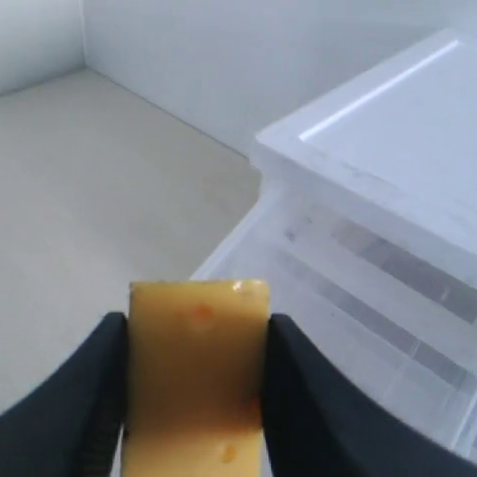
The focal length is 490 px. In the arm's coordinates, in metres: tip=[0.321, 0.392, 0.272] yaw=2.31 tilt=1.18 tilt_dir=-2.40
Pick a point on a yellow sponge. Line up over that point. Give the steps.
Yellow sponge: pixel (196, 388)
Spot straight below the gripper: (198, 349)
Error right in the picture ≈ 0.000 m
Error up in the picture ≈ -0.012 m
Picture right, in the arm's axes = (cos(yaw), sin(yaw)) = (cos(2.31), sin(2.31)) = (-0.674, 0.739)
Picture up, in the arm's axes = (-sin(yaw), cos(yaw)) = (-0.739, -0.674)
Move = error right * picture right + error up * picture up = 0.000 * (-0.674, 0.739) + (-0.012) * (-0.739, -0.674) = (0.009, 0.008) m
New position = tip + move = (0.321, 0.392) + (0.009, 0.008) = (0.330, 0.400) m
Length of the move = sqrt(0.009^2 + 0.008^2) = 0.012 m
Lined up before the move (within 0.02 m)? 0.012 < 0.02, so yes
